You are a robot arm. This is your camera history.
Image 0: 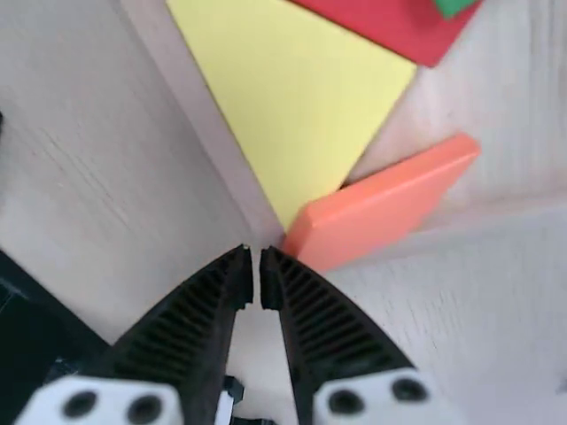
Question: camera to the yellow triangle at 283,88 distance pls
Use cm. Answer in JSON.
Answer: {"result_cm": 10.4}

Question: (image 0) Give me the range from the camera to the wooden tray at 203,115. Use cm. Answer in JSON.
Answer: {"result_cm": 11.5}

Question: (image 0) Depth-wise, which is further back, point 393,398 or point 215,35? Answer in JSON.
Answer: {"result": "point 215,35"}

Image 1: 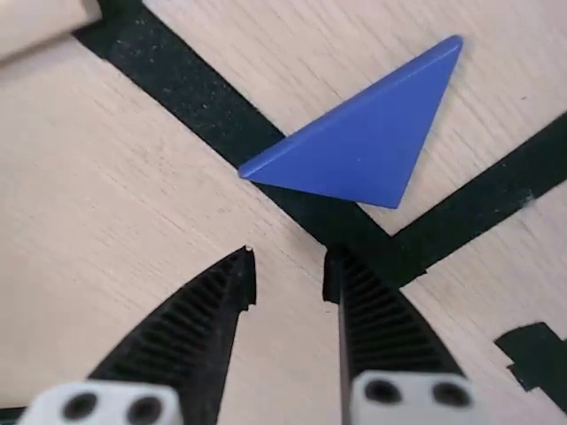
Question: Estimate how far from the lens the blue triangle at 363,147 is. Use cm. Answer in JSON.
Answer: {"result_cm": 11.1}

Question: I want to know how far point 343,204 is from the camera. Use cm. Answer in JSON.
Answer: {"result_cm": 12.8}

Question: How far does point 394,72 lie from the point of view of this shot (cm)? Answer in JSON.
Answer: {"result_cm": 10.2}

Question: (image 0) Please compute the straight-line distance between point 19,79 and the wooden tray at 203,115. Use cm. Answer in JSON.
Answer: {"result_cm": 5.2}

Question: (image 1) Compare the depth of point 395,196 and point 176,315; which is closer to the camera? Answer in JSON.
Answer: {"result": "point 176,315"}

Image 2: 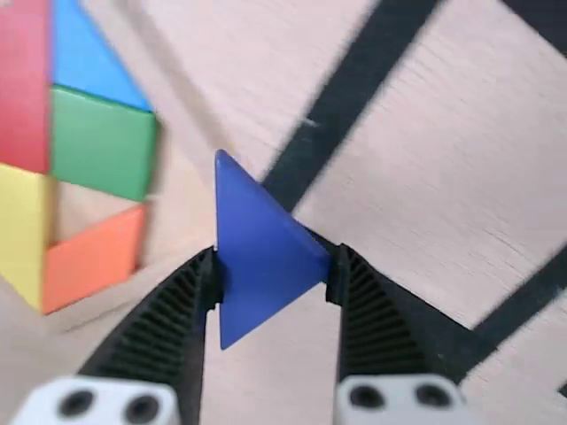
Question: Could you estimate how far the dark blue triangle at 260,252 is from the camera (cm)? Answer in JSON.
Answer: {"result_cm": 12.5}

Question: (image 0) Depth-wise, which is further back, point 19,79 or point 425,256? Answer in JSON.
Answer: {"result": "point 425,256"}

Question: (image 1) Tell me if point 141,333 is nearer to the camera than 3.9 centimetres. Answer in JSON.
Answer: {"result": false}

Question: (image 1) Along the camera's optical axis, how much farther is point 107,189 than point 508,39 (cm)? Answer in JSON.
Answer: {"result_cm": 3.1}

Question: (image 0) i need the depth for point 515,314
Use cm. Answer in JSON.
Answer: {"result_cm": 16.2}

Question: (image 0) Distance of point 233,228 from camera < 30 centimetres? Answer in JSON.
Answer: {"result": true}

